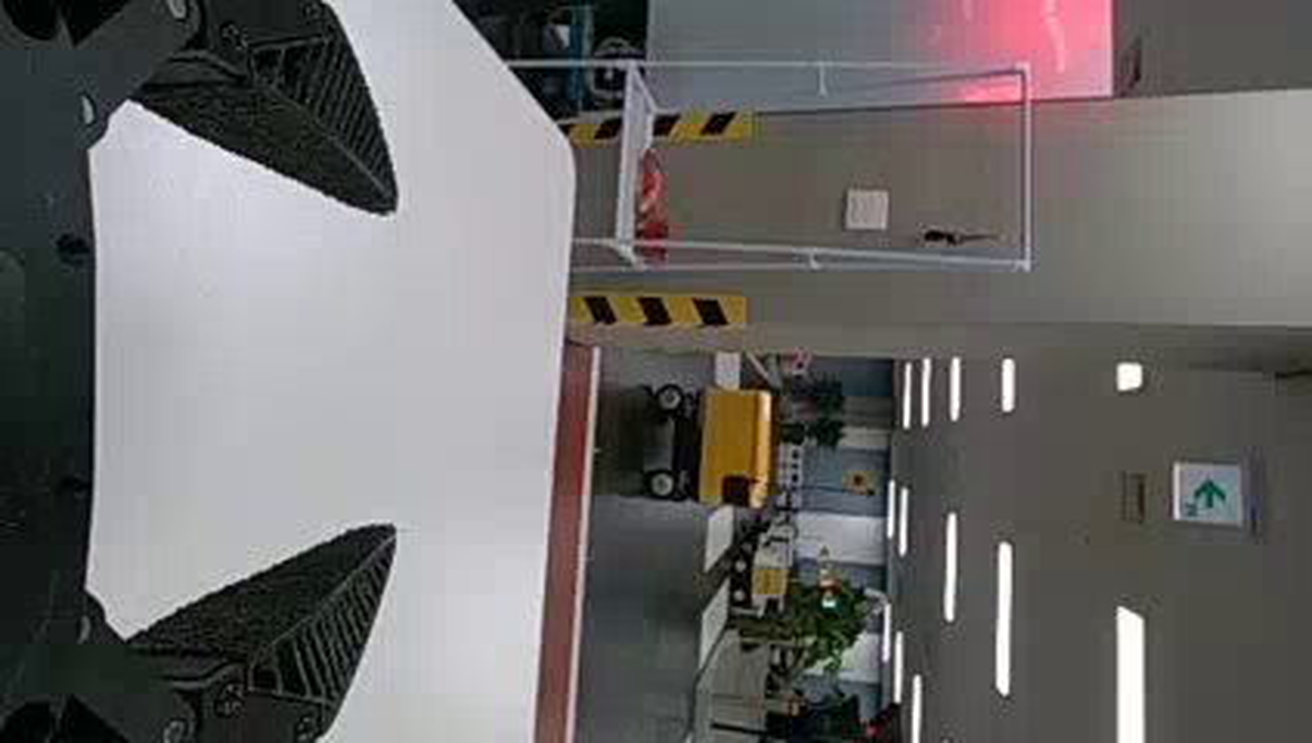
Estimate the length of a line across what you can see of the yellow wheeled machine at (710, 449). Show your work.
Real span ≈ 71.3 cm
Opposite edges: (705, 502), (716, 388)
Span in pixels = √((716 - 705)² + (502 - 388)²) = 115 px
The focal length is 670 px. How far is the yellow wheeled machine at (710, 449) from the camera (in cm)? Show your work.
Distance = focal length · real span / span in pixels = 670 · 71.3 / 115 = 415.4 cm
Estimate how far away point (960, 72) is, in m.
1.926
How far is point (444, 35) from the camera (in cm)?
43.1
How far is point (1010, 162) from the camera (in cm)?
202.1
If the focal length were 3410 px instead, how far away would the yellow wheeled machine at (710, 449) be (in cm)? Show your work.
Distance = focal length · real span / span in pixels = 3410 · 71.3 / 115 = 2114.2 cm
